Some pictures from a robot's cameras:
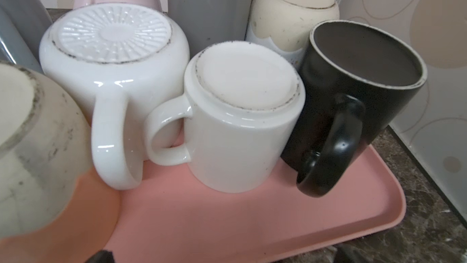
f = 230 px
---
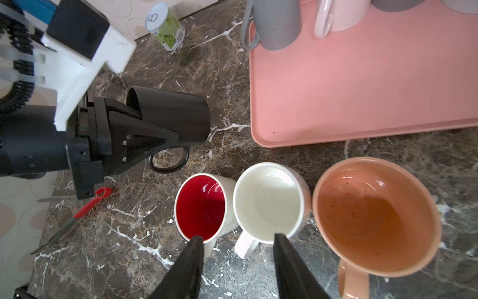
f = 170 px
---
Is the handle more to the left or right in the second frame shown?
right
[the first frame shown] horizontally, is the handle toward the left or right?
right
